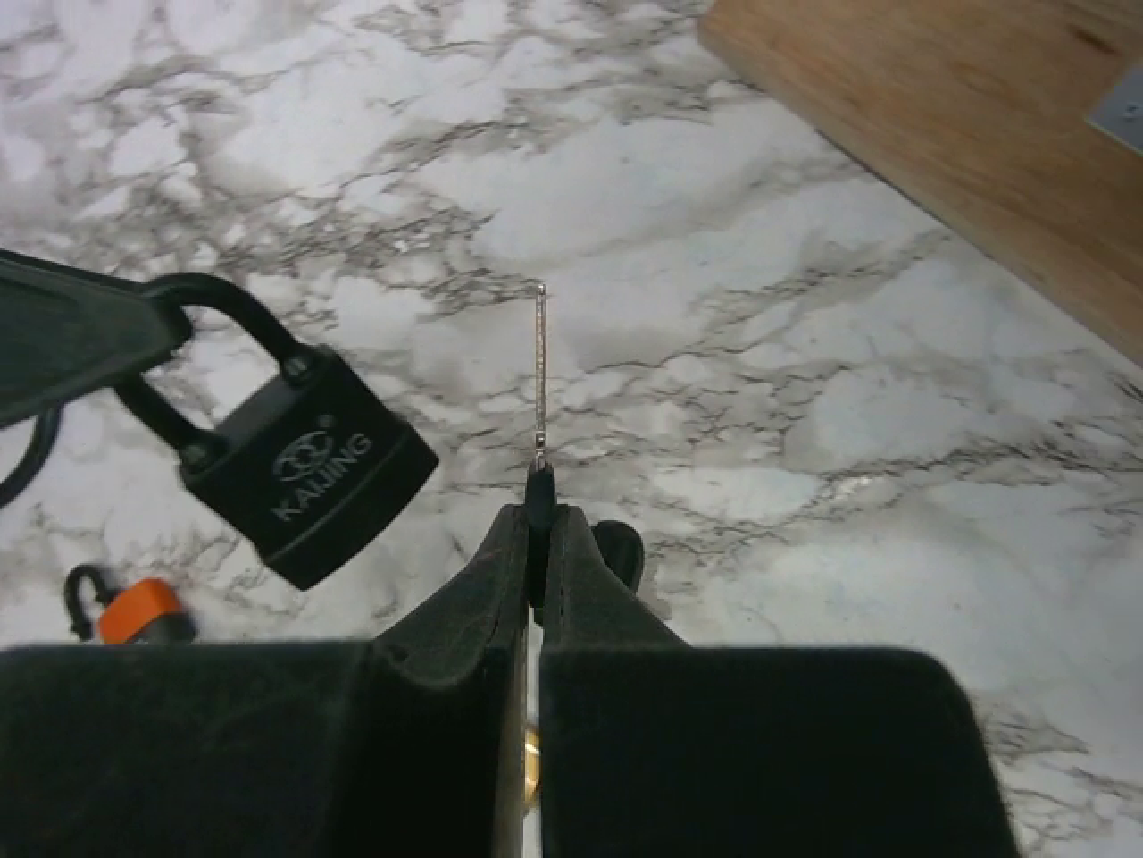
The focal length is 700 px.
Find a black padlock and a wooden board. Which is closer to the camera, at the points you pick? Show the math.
Black padlock: pixel (311, 465), depth ≈ 19.0 cm
Wooden board: pixel (967, 99), depth ≈ 31.4 cm
Compare the depths: 19.0 < 31.4
Answer: black padlock
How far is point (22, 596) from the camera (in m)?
0.42
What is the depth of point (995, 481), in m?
0.30
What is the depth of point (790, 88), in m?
0.34
